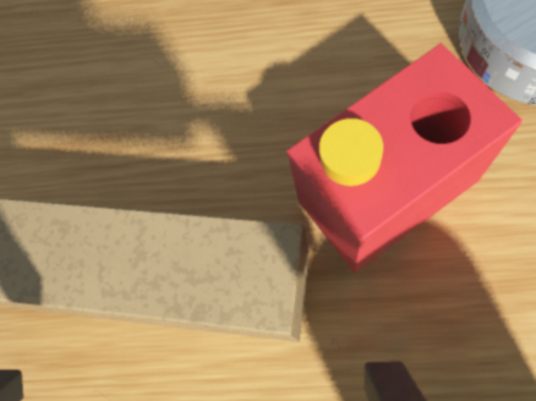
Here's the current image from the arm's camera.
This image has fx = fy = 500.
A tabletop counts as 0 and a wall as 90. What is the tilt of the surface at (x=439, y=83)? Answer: 0°.
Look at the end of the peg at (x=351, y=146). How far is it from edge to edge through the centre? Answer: 2.2 cm.
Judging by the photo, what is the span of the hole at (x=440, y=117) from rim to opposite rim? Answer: 2.2 cm.
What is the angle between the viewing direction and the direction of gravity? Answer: 21°.
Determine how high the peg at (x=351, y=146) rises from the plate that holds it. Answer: 0.9 cm.
